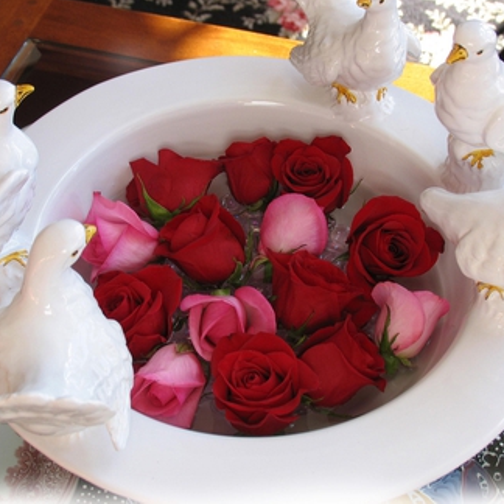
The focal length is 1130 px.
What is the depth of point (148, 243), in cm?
73.8
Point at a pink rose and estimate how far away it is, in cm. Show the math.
Location: (226, 318)
Edges: (189, 325), (271, 308)
Apparent span = √((271 − 189)² + (325 − 308)²) = 84 px
Actual span ≈ 5.2 cm
Depth = focal length × actual span ÷ apparent span = 1130 × 5.2 ÷ 84 = 70.0 cm
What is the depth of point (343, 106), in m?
0.780
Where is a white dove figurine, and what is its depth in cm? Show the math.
Location: (50, 352)
Edges: (39, 433), (67, 220)
Apparent span = √((67 − 39)² + (433 − 220)²) = 215 px
Actual span ≈ 11.1 cm
Depth = focal length × actual span ÷ apparent span = 1130 × 11.1 ÷ 215 = 58.3 cm
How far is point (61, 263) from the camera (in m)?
0.580
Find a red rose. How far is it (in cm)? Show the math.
Location: (259, 381)
Edges: (229, 336), (287, 425)
Apparent span = √((287 − 229)² + (425 − 336)²) = 106 px
Actual span ≈ 6.2 cm
Depth = focal length × actual span ÷ apparent span = 1130 × 6.2 ÷ 106 = 66.1 cm
